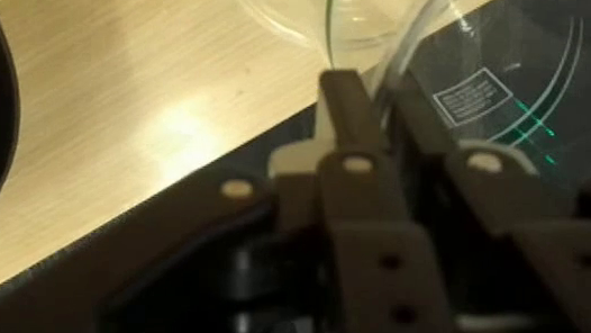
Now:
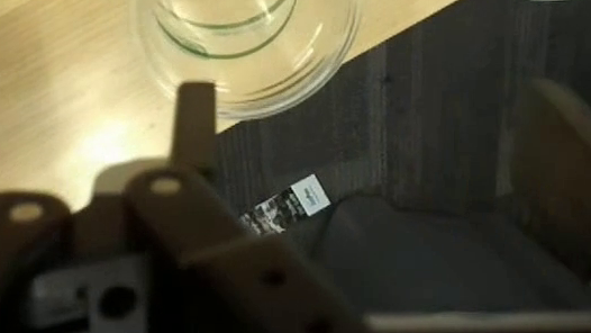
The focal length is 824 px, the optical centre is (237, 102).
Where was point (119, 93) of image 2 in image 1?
[202, 54]
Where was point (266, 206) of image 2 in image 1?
hidden
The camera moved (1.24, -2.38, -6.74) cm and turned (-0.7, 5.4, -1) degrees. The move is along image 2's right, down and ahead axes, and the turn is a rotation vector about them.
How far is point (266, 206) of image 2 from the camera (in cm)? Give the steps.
Same point in image 1: hidden, so can't triangulate
Depth by eye ~ 147.8 cm
